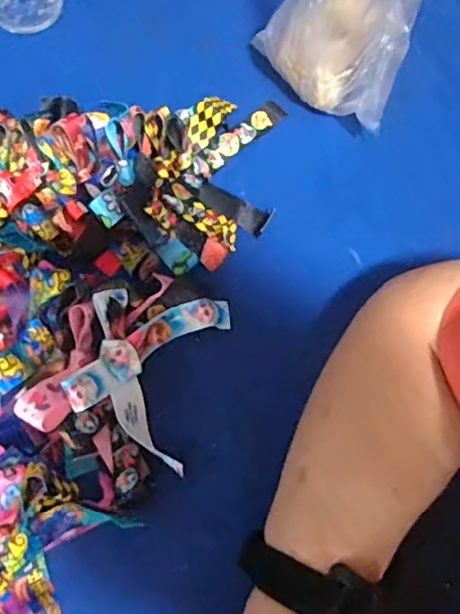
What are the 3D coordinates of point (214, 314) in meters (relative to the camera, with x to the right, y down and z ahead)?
(-0.010, 0.005, 0.385)

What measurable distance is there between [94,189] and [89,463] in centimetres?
18.0

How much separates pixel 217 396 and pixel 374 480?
12.8 centimetres

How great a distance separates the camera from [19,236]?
1.294 feet

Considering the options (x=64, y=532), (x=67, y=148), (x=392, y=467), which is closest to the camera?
(x=392, y=467)

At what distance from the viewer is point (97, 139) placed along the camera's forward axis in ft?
1.306

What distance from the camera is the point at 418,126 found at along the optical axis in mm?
434

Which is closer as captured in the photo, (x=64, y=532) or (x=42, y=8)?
(x=64, y=532)

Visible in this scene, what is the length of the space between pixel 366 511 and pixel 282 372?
0.415 feet

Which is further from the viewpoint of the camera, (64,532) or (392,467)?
(64,532)

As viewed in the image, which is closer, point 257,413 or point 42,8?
point 257,413

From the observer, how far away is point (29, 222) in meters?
0.381

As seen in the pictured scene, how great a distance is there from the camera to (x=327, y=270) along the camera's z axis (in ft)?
1.336

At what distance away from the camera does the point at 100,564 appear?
0.360 metres

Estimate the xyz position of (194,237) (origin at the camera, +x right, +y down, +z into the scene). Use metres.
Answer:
(-0.025, -0.050, 0.411)

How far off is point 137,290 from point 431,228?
0.212 m

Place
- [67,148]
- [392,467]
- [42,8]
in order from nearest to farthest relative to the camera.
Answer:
1. [392,467]
2. [67,148]
3. [42,8]

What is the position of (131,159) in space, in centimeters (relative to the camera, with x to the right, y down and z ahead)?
(-6.8, -10.3, 40.3)

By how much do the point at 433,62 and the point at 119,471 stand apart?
37.9cm

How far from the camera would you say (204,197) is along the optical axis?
1.339ft

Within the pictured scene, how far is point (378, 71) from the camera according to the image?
0.378 m

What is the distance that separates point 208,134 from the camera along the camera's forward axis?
42.9 centimetres

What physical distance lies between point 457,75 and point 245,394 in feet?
0.972
